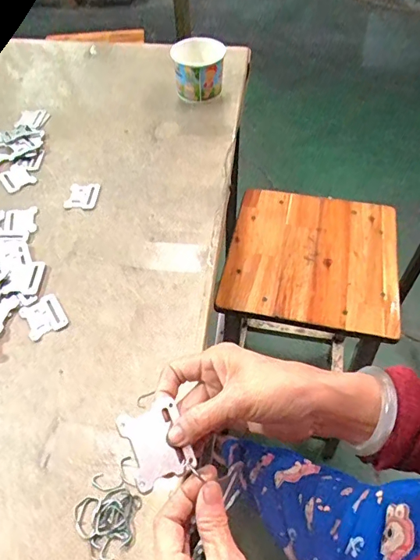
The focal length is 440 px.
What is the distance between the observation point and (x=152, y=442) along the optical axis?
295mm

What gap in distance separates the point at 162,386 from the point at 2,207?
1.463 ft

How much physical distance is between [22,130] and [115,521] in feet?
2.003

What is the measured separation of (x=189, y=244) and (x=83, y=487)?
0.307m

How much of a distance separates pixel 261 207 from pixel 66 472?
58.4cm

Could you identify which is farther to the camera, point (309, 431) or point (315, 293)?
point (315, 293)

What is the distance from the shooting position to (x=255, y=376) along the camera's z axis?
30.1 cm

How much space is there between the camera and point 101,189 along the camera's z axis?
652 mm

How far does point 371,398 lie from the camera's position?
1.014ft

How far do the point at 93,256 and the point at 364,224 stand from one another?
0.516m

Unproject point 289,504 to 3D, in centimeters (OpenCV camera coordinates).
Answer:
(11.9, 33.6, 66.0)

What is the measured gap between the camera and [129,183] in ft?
2.168

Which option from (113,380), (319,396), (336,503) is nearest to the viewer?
(319,396)

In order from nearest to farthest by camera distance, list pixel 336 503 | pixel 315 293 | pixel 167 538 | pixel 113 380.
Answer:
1. pixel 167 538
2. pixel 113 380
3. pixel 336 503
4. pixel 315 293

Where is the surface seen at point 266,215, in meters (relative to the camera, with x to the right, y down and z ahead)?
(0.107, -0.121, 0.830)

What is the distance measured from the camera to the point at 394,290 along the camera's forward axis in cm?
71.1

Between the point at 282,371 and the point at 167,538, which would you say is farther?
the point at 282,371

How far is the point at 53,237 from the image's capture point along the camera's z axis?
0.595 m

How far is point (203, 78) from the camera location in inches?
28.96

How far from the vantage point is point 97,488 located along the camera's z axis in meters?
0.404

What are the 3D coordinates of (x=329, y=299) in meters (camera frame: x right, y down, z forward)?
(0.195, 0.032, 0.718)

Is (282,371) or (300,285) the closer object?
(282,371)

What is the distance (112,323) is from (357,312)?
0.399m
